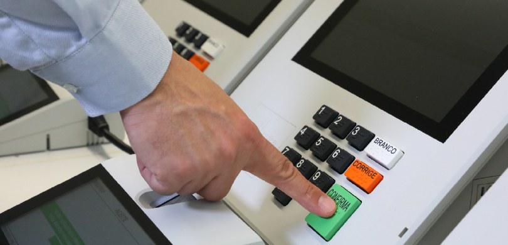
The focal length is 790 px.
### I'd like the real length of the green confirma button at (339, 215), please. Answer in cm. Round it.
4 cm

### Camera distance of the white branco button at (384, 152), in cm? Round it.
60 cm

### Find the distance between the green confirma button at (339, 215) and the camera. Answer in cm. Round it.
60 cm

